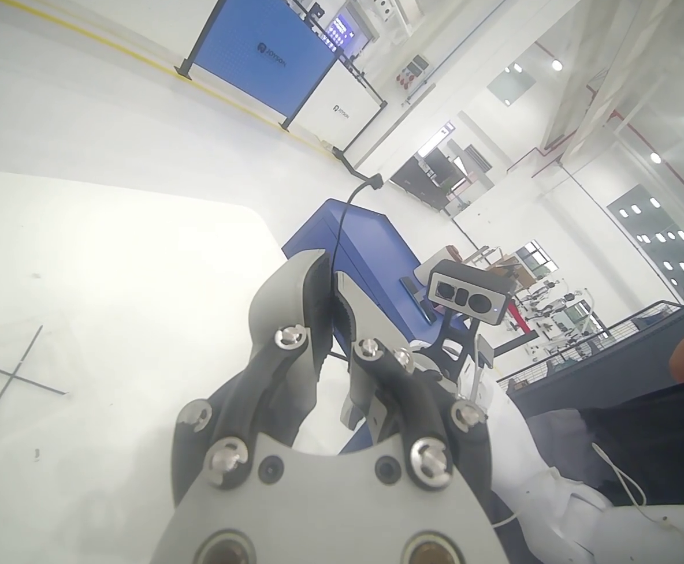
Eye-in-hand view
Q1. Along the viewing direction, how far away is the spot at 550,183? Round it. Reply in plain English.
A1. Its depth is about 19 ft.

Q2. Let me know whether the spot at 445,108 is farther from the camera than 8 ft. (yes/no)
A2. Yes.

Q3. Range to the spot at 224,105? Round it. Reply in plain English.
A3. Estimated at 9 ft.

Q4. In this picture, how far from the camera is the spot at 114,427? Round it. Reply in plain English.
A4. 1 ft, roughly.

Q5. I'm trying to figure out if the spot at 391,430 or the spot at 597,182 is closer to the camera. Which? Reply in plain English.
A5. The spot at 391,430 is closer to the camera.

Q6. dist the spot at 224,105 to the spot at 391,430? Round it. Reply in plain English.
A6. About 11 ft.

